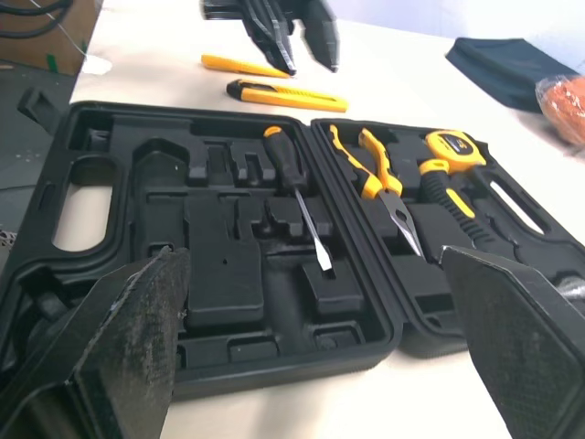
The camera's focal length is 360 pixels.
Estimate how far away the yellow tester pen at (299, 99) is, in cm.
41.3
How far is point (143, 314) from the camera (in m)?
0.068
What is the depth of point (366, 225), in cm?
24.4
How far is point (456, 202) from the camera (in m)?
0.284
